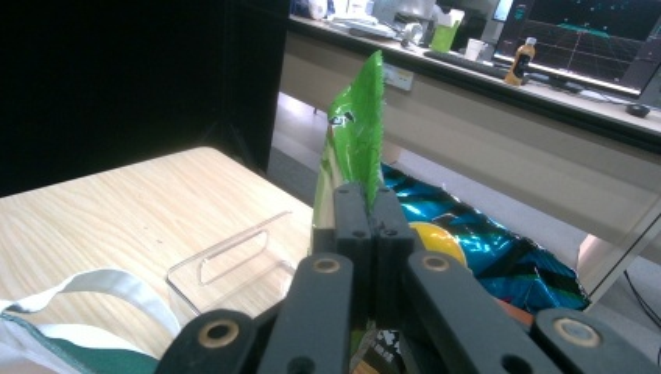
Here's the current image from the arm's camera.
Query: Can you estimate how far the blue snack bag at (x=482, y=237) is from the point at (x=106, y=273)?
[a] 272 cm [b] 27 cm [c] 59 cm [d] 126 cm
Result: [b] 27 cm
Query: Can you estimate how far the point at (x=144, y=318) is from the point at (x=470, y=38)?
[a] 397 cm [b] 184 cm
Result: [b] 184 cm
Query: Can you estimate how far the point at (x=233, y=259) is from the point at (x=259, y=303)?
[a] 25 cm [b] 48 cm [c] 7 cm [d] 13 cm
Result: [c] 7 cm
Query: Can you estimate how far the point at (x=298, y=25) is from the point at (x=621, y=89)?
[a] 84 cm [b] 128 cm
Result: [b] 128 cm
Query: Is the gap between the camera and the point at (x=621, y=89) smaller than 60 cm?
[a] No [b] Yes
Result: [a] No
Query: How much distance separates the camera from the blue snack bag at (x=482, y=237)?
[a] 14 cm [b] 20 cm
Result: [b] 20 cm
Query: Tell me the distance from the viewpoint to the point at (x=470, y=38).
[a] 169 cm [b] 119 cm [c] 239 cm [d] 84 cm
Result: [a] 169 cm
